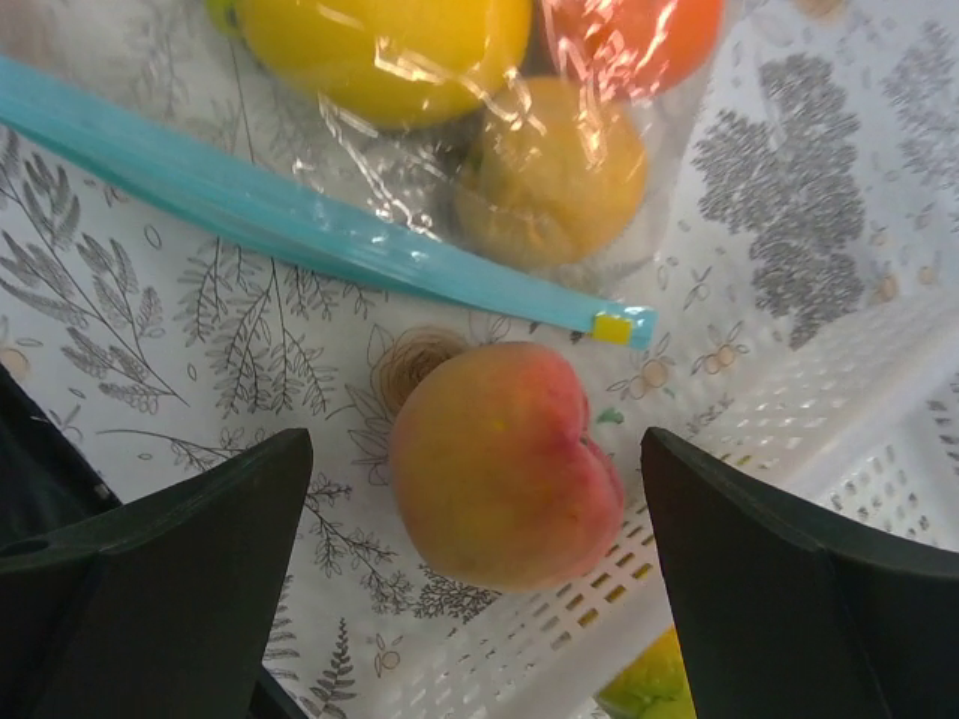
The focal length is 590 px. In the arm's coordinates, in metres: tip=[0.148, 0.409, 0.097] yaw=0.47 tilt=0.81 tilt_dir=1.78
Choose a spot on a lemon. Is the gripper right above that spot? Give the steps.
Lemon: at (405, 63)
Spot straight below the gripper: (463, 431)
Gap right in the image ~ -0.011 m
Gap up in the image ~ 0.105 m
Image right, in the arm's axes = (cos(yaw), sin(yaw)) = (cos(0.47), sin(0.47)) = (0.892, 0.453)
Image up, in the arm's axes = (-sin(yaw), cos(yaw)) = (-0.453, 0.892)
Move = gap right * image right + gap up * image up = -0.011 * (0.892, 0.453) + 0.105 * (-0.453, 0.892) = (-0.057, 0.089) m
Goal = tip + move = (0.148, 0.409) + (-0.057, 0.089) = (0.091, 0.498) m
Distance to move = sqrt((-0.057)**2 + 0.089**2) = 0.106 m
Lined up (within 0.02 m)? 0.106 >= 0.02, so no
